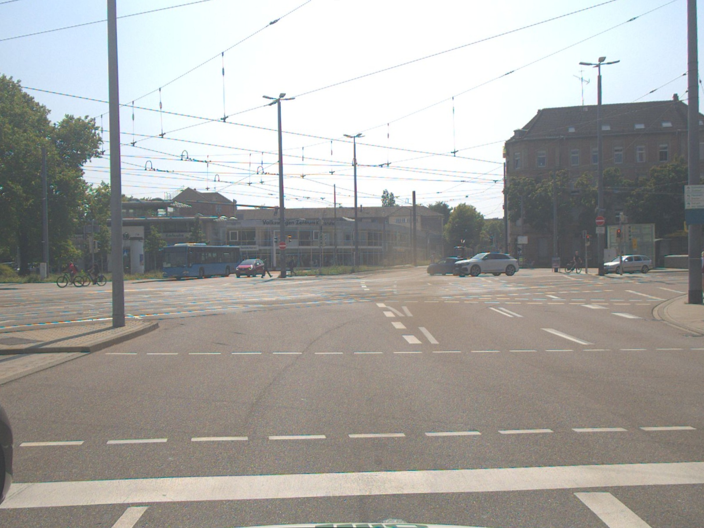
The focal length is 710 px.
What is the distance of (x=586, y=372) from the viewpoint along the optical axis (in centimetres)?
1023

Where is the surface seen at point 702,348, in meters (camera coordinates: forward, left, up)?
(13.04, -6.34, -1.46)

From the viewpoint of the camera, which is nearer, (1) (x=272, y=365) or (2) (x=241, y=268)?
(1) (x=272, y=365)

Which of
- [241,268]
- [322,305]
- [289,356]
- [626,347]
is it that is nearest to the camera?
[289,356]

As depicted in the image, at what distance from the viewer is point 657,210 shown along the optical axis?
7887 centimetres

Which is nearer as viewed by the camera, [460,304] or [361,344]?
[361,344]

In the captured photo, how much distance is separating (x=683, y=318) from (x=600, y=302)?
18.1 ft

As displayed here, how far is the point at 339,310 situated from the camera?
69.0ft

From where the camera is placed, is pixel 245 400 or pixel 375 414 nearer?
pixel 375 414

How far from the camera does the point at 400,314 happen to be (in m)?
19.8

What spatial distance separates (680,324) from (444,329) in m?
6.23

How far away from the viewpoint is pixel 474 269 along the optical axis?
51.6 meters

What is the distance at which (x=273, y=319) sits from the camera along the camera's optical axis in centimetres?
1833

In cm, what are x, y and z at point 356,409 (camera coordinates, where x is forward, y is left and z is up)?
(749, -4, -146)

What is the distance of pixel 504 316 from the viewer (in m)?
19.5

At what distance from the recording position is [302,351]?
40.1ft

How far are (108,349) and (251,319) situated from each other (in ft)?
19.6

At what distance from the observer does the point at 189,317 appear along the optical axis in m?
18.8

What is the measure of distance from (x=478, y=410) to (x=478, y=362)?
3687mm

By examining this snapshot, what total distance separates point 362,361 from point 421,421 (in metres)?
4.26

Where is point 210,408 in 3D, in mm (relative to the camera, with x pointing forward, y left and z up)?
(7415, 1488, -1445)

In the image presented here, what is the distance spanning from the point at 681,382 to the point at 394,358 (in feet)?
13.8

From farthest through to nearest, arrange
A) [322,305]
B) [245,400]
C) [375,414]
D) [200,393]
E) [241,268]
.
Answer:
[241,268]
[322,305]
[200,393]
[245,400]
[375,414]
